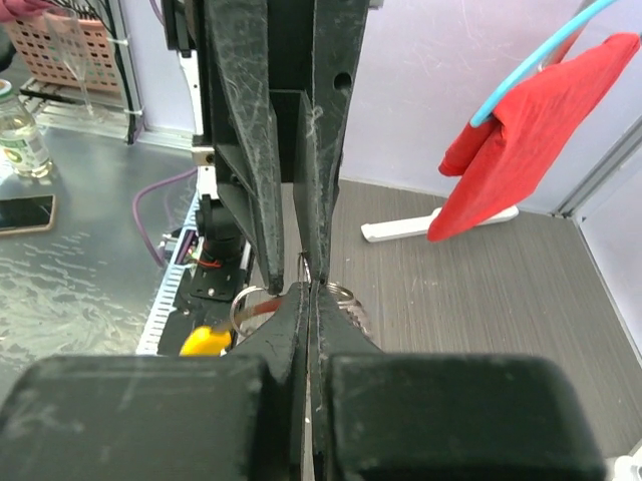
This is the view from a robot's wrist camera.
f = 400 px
I wonder if point [221, 154] is further away from the camera than point [255, 187].
yes
How much further from the camera does point [607, 159] appear to be than point [326, 22]? [mm] A rough figure will do.
689
Of point [528, 165] and point [156, 128], which has the smaller depth?
point [528, 165]
What is the distance between the camera and point [440, 264]? [mm] A rough figure will do.
760
What's the 3D distance point [528, 165] to point [221, 154]? [mm] A rough figure will do.
542
Estimate the distance that separates point [440, 264] and point [607, 159]. [mm] A rough figure will do.
449
